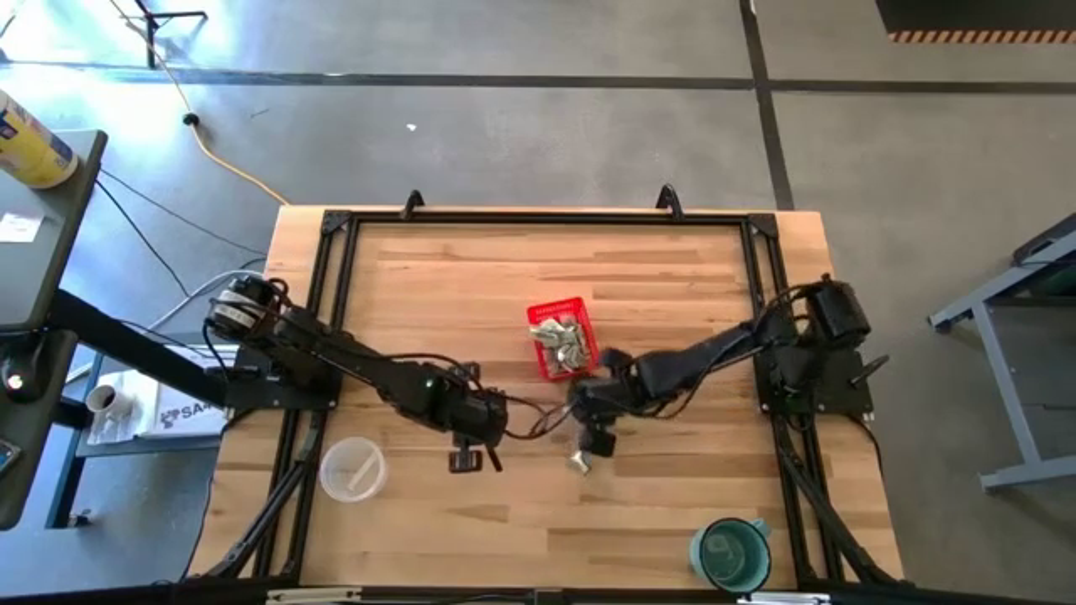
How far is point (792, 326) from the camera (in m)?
0.670
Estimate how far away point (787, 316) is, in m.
0.676
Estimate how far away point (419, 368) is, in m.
0.734
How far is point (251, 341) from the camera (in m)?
0.656
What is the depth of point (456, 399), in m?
0.771
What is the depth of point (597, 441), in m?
0.890
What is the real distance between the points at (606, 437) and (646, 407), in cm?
15.0
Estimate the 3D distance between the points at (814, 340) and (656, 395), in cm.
21.8
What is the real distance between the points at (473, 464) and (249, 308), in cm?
40.4
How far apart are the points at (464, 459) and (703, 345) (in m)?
0.415
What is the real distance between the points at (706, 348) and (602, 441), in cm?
26.2
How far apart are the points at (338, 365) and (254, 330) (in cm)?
11.8
